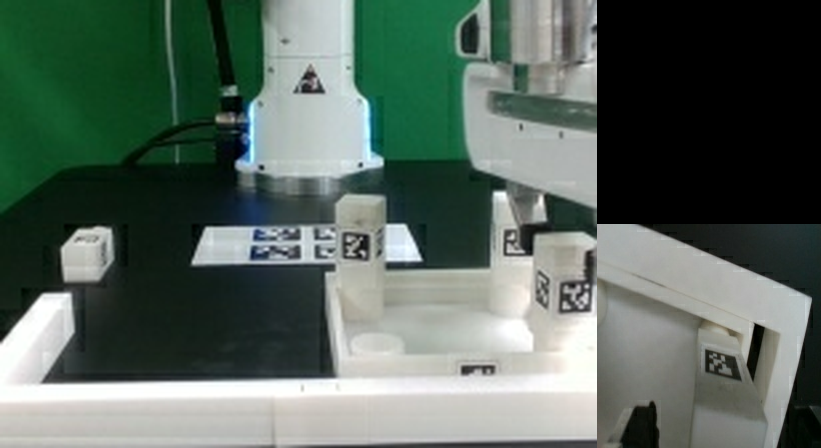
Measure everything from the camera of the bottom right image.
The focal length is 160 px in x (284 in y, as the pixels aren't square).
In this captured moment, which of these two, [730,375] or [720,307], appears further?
[720,307]

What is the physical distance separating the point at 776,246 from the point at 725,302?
0.207 feet

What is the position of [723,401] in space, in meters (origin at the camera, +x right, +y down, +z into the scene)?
(0.006, 0.017, 0.070)

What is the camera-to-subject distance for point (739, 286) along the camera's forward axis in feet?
0.40

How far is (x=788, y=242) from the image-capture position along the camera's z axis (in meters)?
0.15

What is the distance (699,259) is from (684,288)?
17mm

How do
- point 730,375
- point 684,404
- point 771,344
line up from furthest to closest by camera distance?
1. point 684,404
2. point 771,344
3. point 730,375

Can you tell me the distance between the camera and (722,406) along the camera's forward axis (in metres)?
0.07

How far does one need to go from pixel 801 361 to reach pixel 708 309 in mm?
109

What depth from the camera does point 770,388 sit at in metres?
0.14

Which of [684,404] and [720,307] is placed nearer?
[720,307]

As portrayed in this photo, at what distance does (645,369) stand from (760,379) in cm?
11.3

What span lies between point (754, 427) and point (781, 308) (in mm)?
77

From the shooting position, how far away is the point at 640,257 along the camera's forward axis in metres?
0.11

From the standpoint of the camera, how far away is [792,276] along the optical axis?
5.94 inches

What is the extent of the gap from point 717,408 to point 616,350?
129mm

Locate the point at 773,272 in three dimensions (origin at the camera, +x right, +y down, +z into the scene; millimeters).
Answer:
(59, -33, 150)

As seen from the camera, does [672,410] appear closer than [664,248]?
No

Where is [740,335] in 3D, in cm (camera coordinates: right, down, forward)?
(2.5, 0.1, 12.9)

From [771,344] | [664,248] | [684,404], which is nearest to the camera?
[664,248]

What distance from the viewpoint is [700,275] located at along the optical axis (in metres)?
0.12

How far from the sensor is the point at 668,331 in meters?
0.15

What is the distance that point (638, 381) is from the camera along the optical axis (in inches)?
6.31
